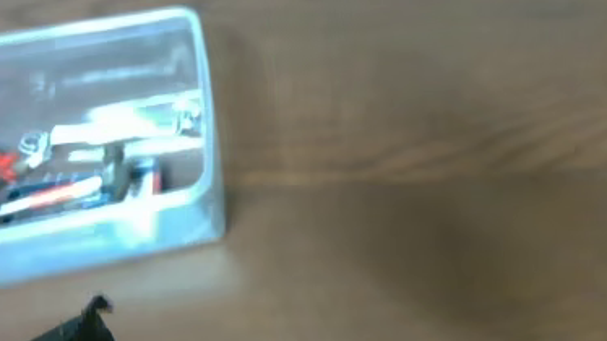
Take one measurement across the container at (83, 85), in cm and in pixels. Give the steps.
Real size ≈ 19.7 cm
Edge pixels: (4, 35), (41, 274)
Size in pixels = √((41 - 4)² + (274 - 35)²) = 242 px
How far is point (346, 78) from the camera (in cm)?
52.9
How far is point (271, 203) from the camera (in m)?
0.46
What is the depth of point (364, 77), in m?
0.53
